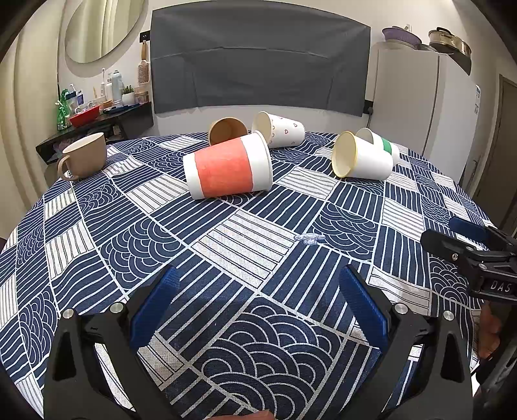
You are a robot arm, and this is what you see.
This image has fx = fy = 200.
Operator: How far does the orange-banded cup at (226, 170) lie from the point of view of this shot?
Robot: Close to 20.1 centimetres.
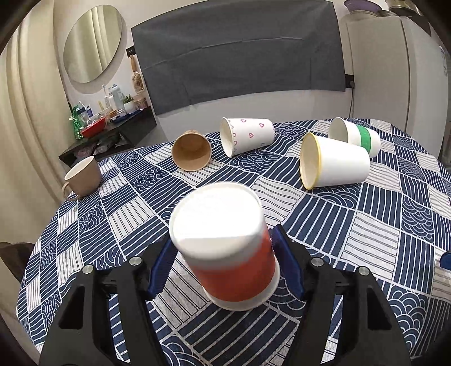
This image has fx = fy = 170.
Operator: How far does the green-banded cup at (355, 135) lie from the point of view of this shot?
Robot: Close to 20.9 centimetres.
